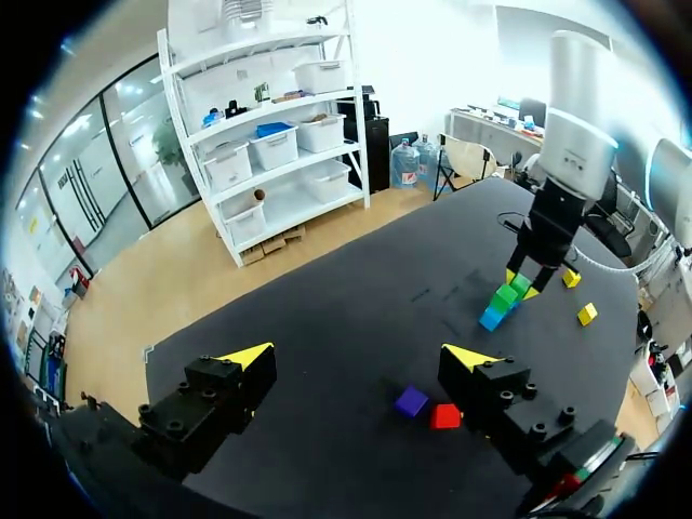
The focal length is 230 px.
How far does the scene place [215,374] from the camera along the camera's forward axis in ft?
0.202

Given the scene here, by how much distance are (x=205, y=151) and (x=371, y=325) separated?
167.5 cm

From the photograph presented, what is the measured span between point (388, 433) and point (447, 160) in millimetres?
1932

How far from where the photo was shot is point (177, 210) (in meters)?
2.337

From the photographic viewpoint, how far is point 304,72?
3.285 ft

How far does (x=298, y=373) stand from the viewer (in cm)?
28.8

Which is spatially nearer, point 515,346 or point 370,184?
point 515,346

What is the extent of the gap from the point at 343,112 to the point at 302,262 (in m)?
1.246

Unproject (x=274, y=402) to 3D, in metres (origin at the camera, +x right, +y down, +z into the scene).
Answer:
(-0.113, 0.190, 0.256)

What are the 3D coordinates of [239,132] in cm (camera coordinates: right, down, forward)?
(-84.3, -95.2, 128.4)

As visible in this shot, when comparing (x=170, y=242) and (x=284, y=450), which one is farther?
(x=170, y=242)

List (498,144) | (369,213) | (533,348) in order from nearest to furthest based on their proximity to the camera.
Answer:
(533,348) → (369,213) → (498,144)

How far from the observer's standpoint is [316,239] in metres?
1.638

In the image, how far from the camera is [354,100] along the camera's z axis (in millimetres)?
1232

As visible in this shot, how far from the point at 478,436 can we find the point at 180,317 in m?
1.718

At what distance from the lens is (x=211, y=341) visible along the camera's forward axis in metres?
0.323

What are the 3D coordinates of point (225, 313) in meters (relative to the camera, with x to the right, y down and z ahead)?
(-0.242, 0.090, 0.364)

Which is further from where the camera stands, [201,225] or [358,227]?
[201,225]

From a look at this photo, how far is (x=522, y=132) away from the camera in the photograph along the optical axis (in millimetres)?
1490

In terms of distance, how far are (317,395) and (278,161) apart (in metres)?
1.341

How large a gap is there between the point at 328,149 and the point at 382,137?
0.558 meters

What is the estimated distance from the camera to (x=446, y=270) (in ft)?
1.308

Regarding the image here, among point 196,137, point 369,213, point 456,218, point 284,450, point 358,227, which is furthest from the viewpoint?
point 369,213
